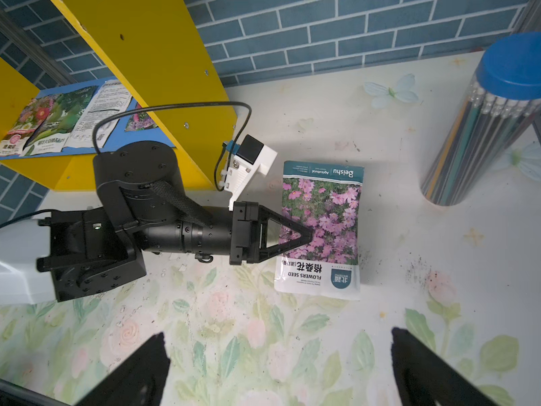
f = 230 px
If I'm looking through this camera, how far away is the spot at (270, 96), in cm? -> 58.4 cm, roughly.
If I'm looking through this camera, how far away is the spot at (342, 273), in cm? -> 28.7 cm, roughly.
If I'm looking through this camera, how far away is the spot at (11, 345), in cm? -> 45.7 cm, roughly.
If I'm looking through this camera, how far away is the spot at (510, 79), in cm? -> 20.3 cm, roughly.
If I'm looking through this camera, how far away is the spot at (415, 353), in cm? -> 7.6 cm, roughly.
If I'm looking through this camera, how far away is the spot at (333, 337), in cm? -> 31.9 cm, roughly.
